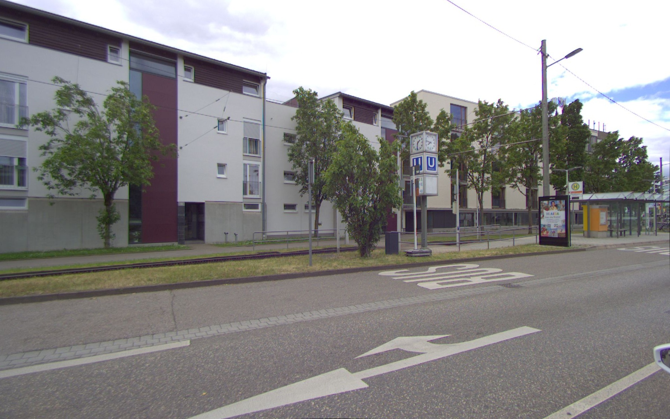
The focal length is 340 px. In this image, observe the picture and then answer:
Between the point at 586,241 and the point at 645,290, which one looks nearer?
the point at 645,290

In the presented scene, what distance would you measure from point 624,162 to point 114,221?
5097 cm

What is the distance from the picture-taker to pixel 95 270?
927 centimetres

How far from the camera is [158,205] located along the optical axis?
19598 mm

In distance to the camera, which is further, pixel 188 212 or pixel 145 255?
pixel 188 212

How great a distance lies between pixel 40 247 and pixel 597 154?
161ft

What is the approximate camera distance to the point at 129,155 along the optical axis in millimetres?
15327

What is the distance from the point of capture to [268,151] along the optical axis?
80.3 feet

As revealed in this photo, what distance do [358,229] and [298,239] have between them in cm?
1051

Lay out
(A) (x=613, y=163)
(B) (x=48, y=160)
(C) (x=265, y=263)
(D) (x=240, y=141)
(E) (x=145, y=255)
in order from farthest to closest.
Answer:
(A) (x=613, y=163)
(D) (x=240, y=141)
(B) (x=48, y=160)
(E) (x=145, y=255)
(C) (x=265, y=263)

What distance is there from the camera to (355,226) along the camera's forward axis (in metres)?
11.2

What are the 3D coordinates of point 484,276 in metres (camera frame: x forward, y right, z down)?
(8.91, 3.80, 1.60)

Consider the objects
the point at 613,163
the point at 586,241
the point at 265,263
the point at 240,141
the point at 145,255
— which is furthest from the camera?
the point at 613,163

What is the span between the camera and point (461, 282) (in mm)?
8283

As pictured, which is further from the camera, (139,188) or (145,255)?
(139,188)

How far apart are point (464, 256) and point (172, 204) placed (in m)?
16.4

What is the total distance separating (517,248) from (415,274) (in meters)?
7.00

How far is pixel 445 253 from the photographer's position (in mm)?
11921

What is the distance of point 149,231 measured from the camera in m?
19.3

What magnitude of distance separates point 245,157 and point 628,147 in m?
44.2

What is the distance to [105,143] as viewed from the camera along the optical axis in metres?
14.6

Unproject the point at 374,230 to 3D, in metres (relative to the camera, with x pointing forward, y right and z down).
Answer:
(11.62, 1.25, 0.59)

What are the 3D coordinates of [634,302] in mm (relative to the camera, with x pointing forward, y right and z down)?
(6168, 5333, 1563)
